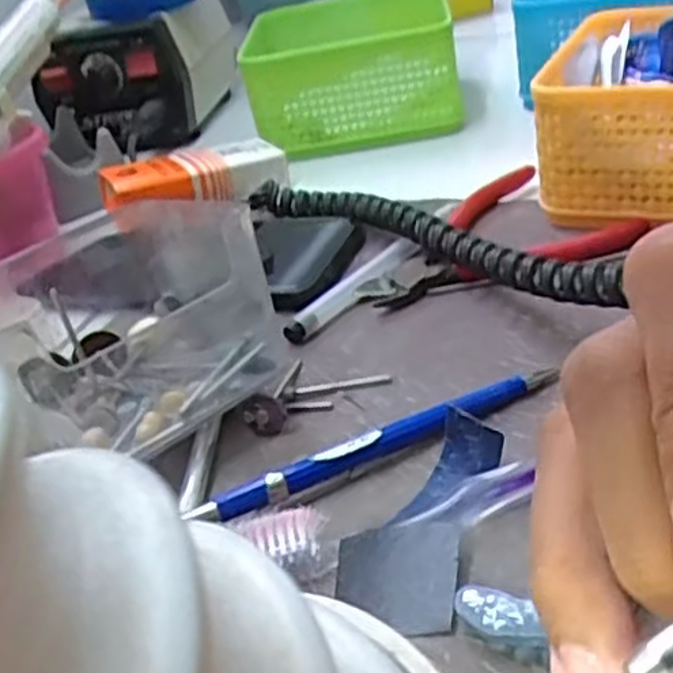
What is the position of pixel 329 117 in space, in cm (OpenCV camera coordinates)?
(-0.4, -13.0, 52.6)

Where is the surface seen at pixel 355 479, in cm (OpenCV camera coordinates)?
(0.6, 4.6, 28.0)

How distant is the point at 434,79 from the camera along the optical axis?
20.20 inches

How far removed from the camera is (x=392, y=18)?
61.4 cm

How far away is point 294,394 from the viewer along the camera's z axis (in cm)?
32.4

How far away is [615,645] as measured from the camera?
0.412 feet

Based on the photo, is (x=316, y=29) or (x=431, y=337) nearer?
(x=431, y=337)

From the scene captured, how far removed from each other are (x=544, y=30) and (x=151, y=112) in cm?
25.6

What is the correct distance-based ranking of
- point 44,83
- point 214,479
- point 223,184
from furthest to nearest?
1. point 44,83
2. point 223,184
3. point 214,479

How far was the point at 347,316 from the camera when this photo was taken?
0.36 meters

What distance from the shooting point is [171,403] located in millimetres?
300

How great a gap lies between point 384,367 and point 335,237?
0.12m

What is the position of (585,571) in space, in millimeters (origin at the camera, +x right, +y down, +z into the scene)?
(38, 36, 131)

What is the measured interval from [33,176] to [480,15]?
439mm

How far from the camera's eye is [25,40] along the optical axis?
0.49 m

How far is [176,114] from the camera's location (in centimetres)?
58.6

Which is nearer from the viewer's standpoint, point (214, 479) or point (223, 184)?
point (214, 479)

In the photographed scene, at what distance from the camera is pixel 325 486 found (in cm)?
27.5

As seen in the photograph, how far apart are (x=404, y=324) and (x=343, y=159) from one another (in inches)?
8.66

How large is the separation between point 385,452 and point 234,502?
0.05m

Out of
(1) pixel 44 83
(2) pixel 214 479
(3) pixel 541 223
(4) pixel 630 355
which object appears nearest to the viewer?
(4) pixel 630 355

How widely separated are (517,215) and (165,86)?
0.902ft

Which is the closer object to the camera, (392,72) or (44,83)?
(392,72)
